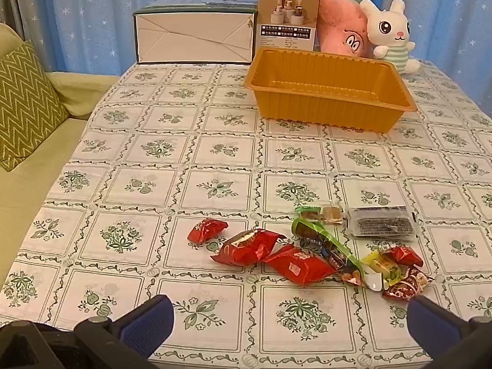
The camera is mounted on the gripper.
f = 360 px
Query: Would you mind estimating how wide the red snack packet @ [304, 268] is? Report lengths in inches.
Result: 1.2 inches
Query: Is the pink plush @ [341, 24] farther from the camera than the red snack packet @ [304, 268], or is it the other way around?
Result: the pink plush
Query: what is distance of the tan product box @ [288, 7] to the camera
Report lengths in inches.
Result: 27.4 inches
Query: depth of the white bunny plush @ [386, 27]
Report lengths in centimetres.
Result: 71.4 centimetres
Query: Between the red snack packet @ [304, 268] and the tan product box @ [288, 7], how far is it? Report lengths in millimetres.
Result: 620 millimetres
